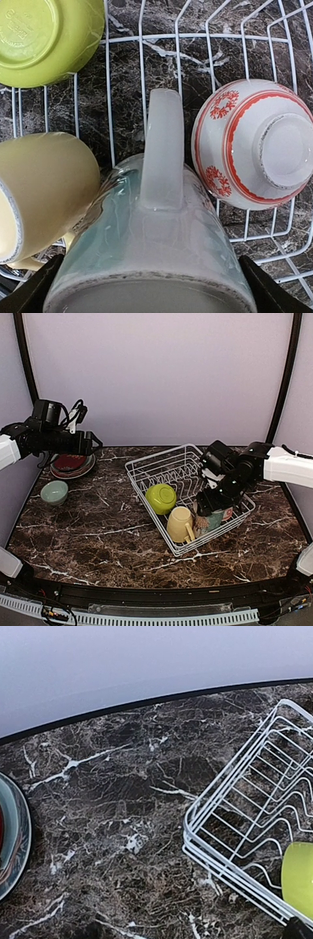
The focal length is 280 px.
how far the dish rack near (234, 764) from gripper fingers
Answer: 409 mm
